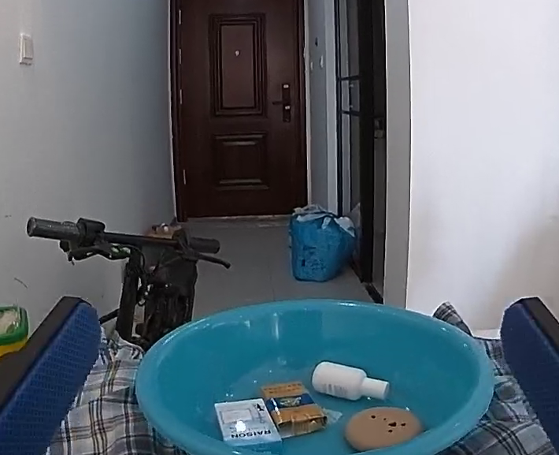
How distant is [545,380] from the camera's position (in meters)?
0.087

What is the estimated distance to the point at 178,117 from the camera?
418.1 centimetres

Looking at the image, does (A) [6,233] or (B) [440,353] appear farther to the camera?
(A) [6,233]

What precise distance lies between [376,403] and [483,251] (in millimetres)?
1439

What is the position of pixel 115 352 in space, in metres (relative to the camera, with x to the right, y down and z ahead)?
(-0.232, 0.182, 0.647)

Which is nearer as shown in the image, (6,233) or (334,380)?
(334,380)

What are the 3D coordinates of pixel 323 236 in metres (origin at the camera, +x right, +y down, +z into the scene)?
(0.265, 0.058, 2.895)

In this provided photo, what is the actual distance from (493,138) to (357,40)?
124.6cm

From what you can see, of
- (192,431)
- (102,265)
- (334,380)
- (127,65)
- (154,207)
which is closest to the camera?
(192,431)

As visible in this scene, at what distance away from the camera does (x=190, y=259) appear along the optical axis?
3.355ft

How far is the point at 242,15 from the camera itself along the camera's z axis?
3984 mm

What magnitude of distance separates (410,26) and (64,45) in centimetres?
127.1

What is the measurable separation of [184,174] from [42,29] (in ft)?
9.694

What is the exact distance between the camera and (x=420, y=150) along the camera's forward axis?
1678 millimetres

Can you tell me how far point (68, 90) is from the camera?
165.4 cm

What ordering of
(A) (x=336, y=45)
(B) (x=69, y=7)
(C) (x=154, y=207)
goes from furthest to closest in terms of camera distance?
(C) (x=154, y=207), (A) (x=336, y=45), (B) (x=69, y=7)

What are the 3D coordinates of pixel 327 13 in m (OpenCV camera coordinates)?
(0.340, -1.538, 3.259)

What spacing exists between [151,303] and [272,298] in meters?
1.365

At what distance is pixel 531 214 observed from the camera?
177.4 centimetres

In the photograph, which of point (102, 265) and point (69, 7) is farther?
point (102, 265)

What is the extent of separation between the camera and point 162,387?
1.460 feet

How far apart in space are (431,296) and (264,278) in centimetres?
138.9

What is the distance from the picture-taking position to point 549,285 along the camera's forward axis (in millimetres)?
1868
